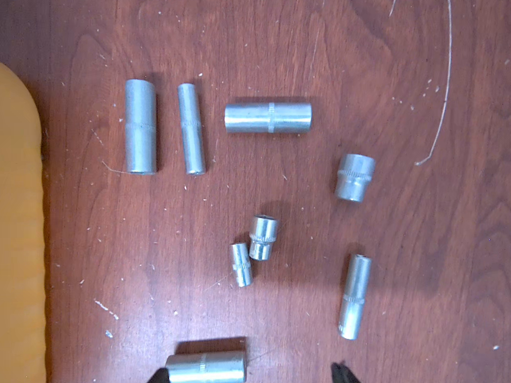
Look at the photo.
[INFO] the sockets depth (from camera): 15 centimetres
